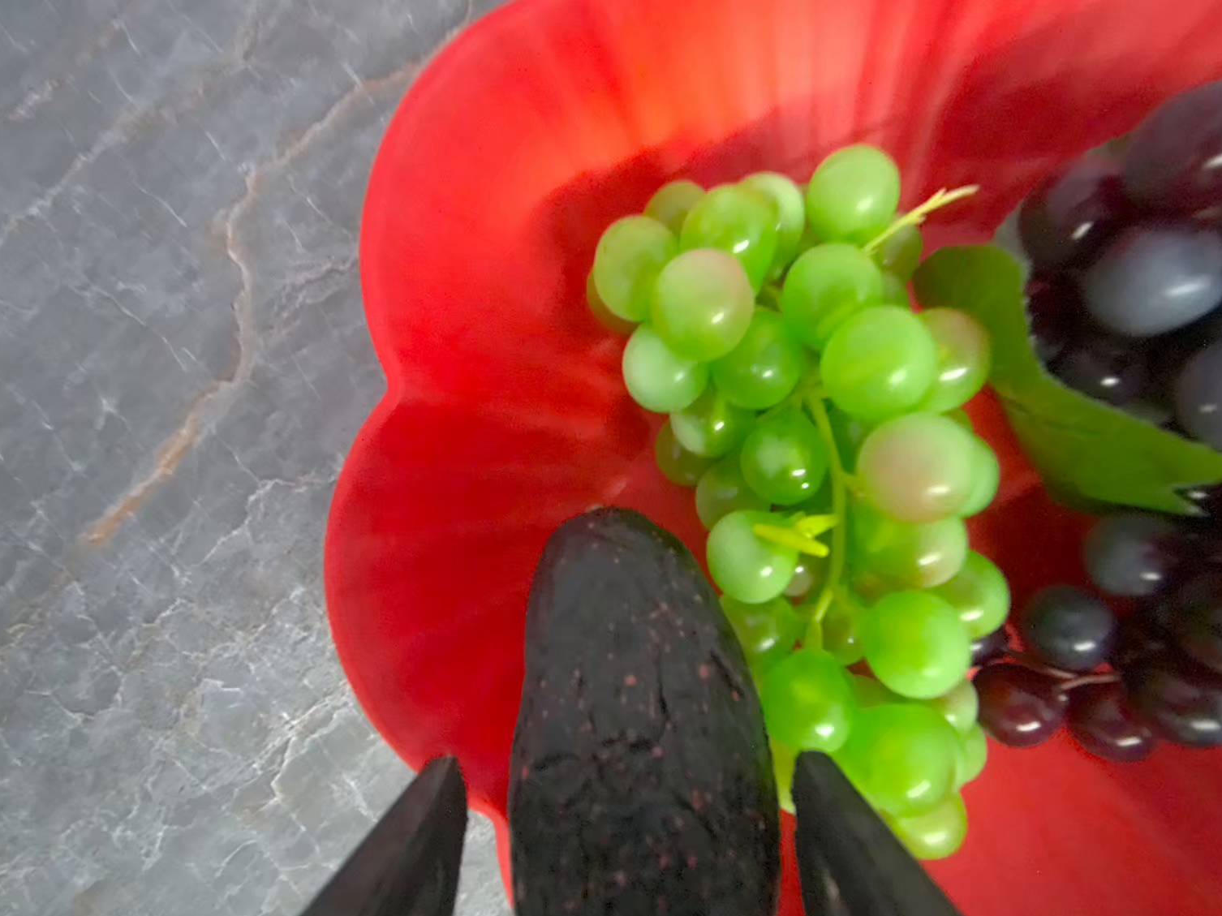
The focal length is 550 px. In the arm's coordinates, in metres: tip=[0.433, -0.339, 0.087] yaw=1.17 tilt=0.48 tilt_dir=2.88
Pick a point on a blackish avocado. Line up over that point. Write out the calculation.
Blackish avocado: pixel (642, 768)
Going straight down, the gripper lands at: (608, 795)
Gap right in the picture: about 0.006 m
Gap up in the picture: about 0.009 m
Picture right, in the arm's axes = (cos(yaw), sin(yaw)) = (cos(1.17), sin(1.17)) = (0.390, 0.921)
Picture up, in the arm's axes = (-sin(yaw), cos(yaw)) = (-0.921, 0.390)
Move = gap right * picture right + gap up * picture up = 0.006 * (0.390, 0.921) + 0.009 * (-0.921, 0.390) = (-0.006, 0.009) m
Goal = tip + move = (0.433, -0.339) + (-0.006, 0.009) = (0.427, -0.330) m
Length of the move = sqrt((-0.006)^2 + 0.009^2) = 0.011 m
Lined up before moving (within 0.02 m)? 0.011 < 0.02, so yes
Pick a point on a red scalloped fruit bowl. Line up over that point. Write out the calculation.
Red scalloped fruit bowl: pixel (1188, 860)
Going straight down, the gripper lands at: (608, 795)
Gap right in the picture: about 0.127 m
Gap up in the picture: about -0.030 m
Picture right, in the arm's axes = (cos(yaw), sin(yaw)) = (cos(1.17), sin(1.17)) = (0.390, 0.921)
Picture up, in the arm's axes = (-sin(yaw), cos(yaw)) = (-0.921, 0.390)
Move = gap right * picture right + gap up * picture up = 0.127 * (0.390, 0.921) + (-0.030) * (-0.921, 0.390) = (0.077, 0.105) m
Goal = tip + move = (0.433, -0.339) + (0.077, 0.105) = (0.510, -0.234) m
Length of the move = sqrt(0.077^2 + 0.105^2) = 0.130 m
Lined up before moving (within 0.02 m)? 0.130 >= 0.02, so no
